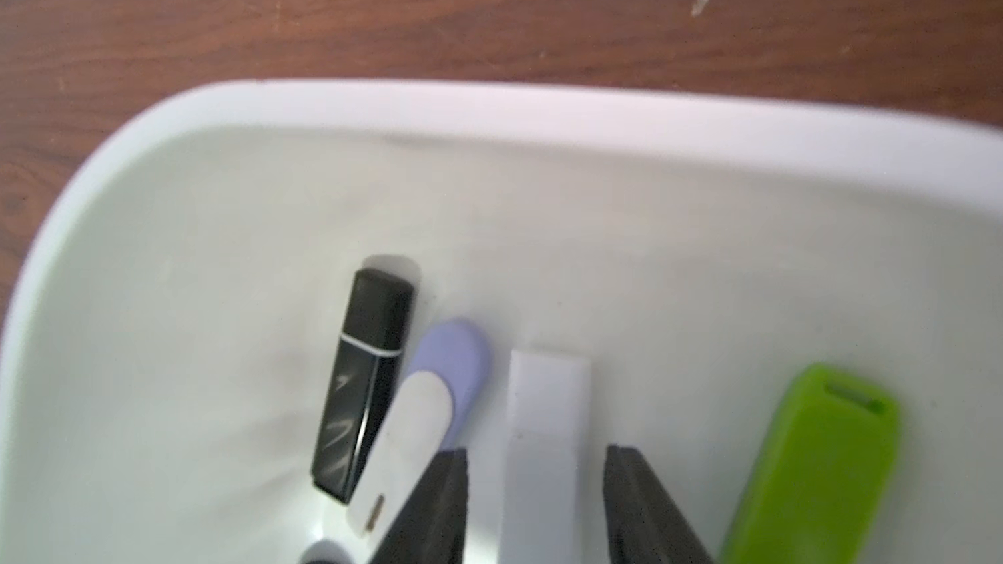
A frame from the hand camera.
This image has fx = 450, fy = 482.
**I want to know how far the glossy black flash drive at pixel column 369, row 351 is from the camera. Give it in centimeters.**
12.2 centimeters.

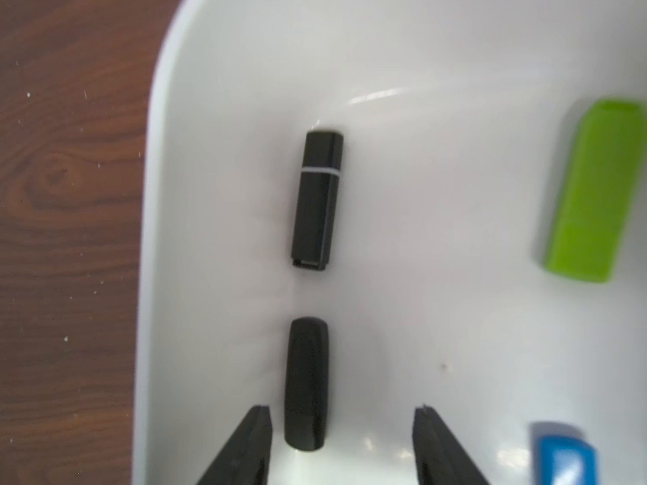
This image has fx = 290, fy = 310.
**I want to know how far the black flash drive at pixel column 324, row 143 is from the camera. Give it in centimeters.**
12.5 centimeters.

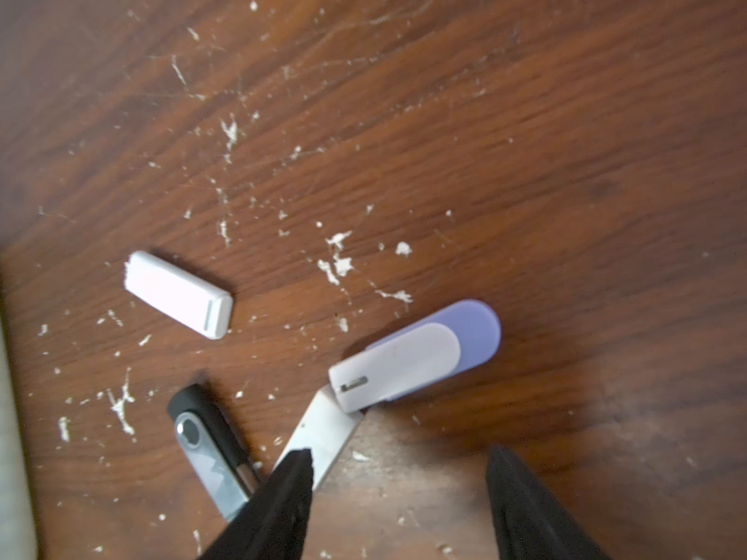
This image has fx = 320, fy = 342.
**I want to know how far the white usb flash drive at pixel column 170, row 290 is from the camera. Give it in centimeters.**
14.9 centimeters.

